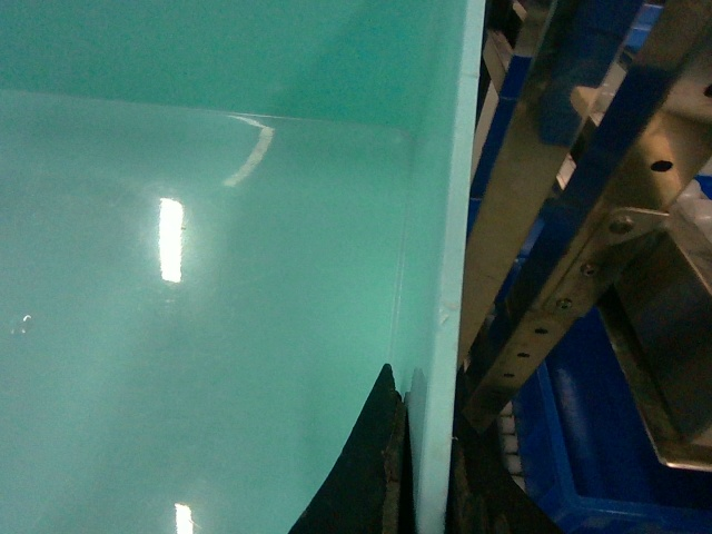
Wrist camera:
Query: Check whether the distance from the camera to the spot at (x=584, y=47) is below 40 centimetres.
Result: yes
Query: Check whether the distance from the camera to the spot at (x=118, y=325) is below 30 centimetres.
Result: yes
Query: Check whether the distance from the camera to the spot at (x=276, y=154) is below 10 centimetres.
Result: no
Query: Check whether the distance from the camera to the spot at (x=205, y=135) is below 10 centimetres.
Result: no
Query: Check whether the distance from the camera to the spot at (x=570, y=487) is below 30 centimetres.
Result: no
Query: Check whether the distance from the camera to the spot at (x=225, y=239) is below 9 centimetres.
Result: no
